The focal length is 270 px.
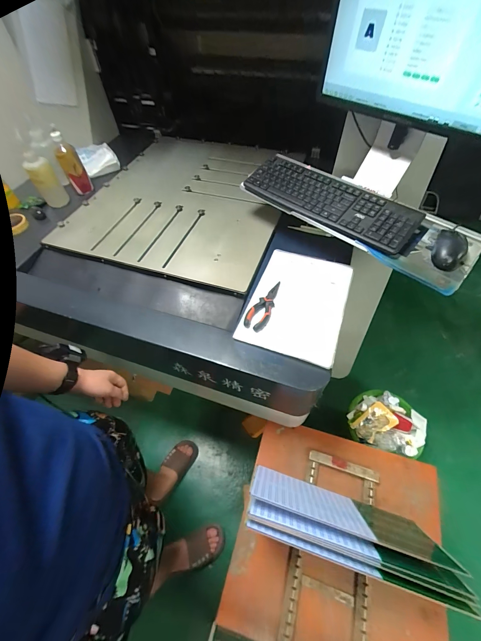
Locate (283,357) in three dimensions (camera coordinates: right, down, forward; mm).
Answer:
(92, 80, 580)

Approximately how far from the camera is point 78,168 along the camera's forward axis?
36.78 inches

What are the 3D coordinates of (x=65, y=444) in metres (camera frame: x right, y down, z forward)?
(-0.205, 0.146, 0.320)

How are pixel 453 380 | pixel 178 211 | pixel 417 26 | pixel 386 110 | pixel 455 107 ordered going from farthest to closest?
pixel 453 380
pixel 178 211
pixel 386 110
pixel 455 107
pixel 417 26

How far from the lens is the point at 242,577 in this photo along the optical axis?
64.0 centimetres

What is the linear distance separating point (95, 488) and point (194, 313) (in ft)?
1.451

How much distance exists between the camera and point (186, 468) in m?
1.237

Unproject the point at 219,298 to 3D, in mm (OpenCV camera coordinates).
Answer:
(-54, -58, 712)

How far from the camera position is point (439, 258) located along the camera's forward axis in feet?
1.924

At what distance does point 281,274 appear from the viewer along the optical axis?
28.01 inches

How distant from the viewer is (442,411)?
1327 millimetres

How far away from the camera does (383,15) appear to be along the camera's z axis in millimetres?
518

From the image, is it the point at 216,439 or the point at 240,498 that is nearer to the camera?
the point at 240,498

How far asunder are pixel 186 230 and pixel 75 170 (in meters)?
0.464

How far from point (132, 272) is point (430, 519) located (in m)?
1.016

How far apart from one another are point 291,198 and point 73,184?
0.779m

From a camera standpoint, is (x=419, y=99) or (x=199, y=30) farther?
(x=199, y=30)

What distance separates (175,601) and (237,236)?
1.248 m

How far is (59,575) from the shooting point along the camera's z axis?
0.253m

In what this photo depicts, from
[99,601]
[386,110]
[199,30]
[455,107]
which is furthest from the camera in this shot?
[199,30]

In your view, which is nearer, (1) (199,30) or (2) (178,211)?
(2) (178,211)

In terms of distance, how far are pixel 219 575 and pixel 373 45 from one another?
1.649 metres

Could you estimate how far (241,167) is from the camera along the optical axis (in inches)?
42.10
